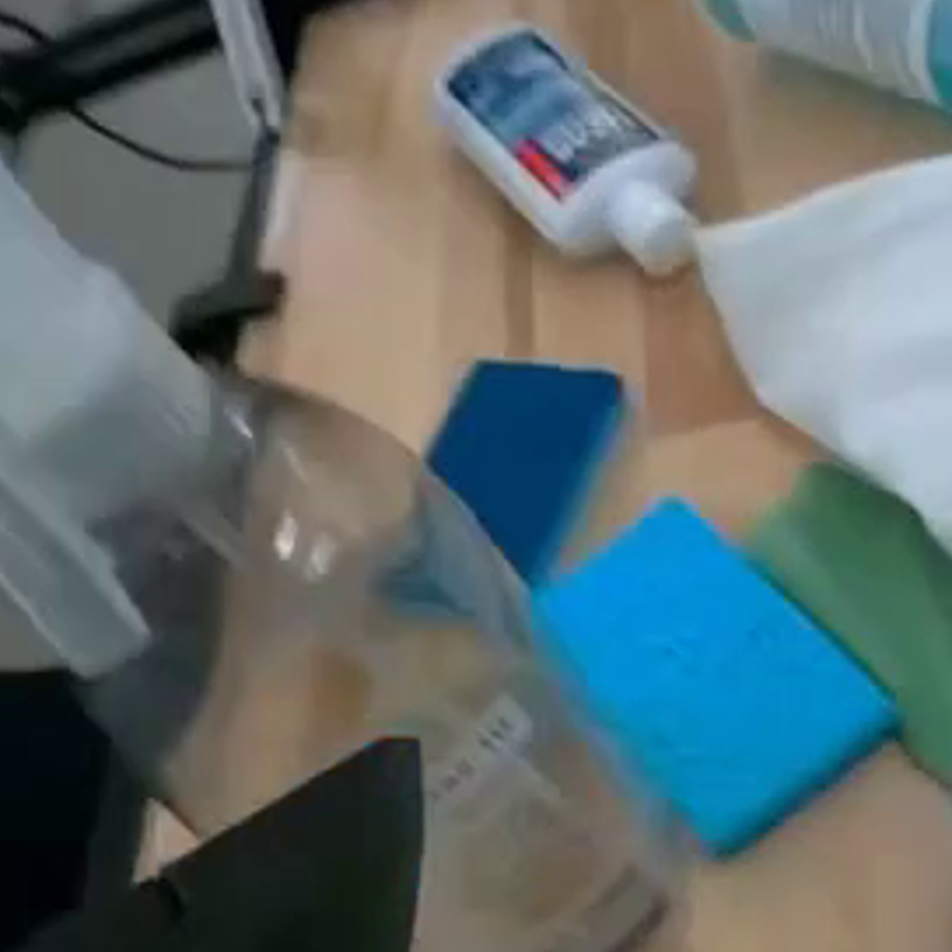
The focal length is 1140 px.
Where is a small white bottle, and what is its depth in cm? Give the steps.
Pixel: (593, 169)
Edges: (526, 214), (618, 99)
Size in pixels = √((618 − 526)² + (214 − 99)²) = 147 px
Actual size ≈ 6.3 cm
Distance = focal length × actual size / size in pixels = 1140 × 6.3 / 147 = 48.9 cm
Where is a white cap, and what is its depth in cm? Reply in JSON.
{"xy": [652, 225], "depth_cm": 43.0}
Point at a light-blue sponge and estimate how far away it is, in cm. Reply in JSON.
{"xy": [733, 698], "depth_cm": 31.7}
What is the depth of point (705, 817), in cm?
30.1
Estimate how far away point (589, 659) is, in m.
0.340
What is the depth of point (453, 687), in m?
0.197
